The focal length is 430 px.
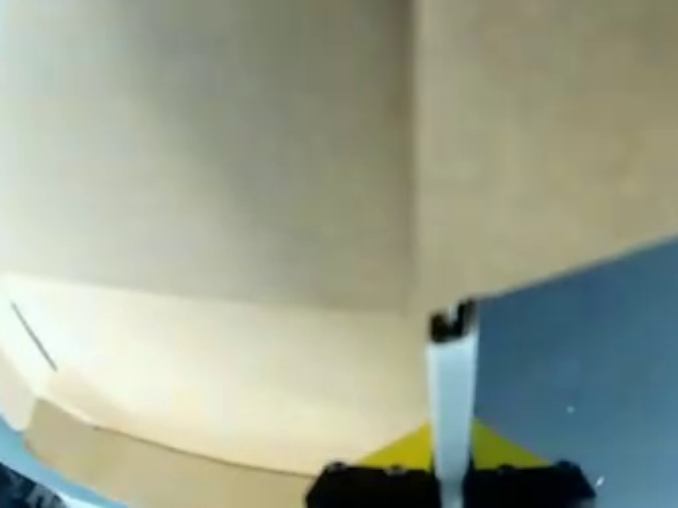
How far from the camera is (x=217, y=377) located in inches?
5.58

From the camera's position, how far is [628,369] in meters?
0.126

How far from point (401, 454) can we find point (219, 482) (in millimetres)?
129

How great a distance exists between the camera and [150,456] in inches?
7.27

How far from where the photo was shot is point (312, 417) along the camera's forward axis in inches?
5.46

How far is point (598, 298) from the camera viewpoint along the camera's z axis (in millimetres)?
120

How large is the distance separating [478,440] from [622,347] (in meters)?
0.081

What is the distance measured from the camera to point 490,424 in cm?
14.6

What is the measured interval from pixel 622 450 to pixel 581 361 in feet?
0.201

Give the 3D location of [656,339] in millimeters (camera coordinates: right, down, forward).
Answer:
(113, 32, 120)

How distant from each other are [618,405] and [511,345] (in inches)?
2.29

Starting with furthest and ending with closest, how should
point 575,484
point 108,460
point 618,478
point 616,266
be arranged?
point 108,460 > point 618,478 > point 616,266 > point 575,484

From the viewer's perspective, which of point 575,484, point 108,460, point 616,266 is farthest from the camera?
point 108,460

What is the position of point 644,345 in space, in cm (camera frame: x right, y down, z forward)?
(10.9, 3.4, 12.1)

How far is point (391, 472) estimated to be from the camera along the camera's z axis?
0.072 m

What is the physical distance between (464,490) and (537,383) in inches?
3.12

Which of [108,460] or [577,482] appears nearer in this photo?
[577,482]

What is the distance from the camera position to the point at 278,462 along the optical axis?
164 millimetres

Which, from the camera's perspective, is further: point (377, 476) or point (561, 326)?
point (561, 326)

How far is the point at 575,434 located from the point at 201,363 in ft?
0.481

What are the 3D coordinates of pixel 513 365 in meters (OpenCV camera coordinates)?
(0.059, 0.039, 0.135)

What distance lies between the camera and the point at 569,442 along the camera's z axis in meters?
0.143

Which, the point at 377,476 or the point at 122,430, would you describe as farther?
the point at 122,430
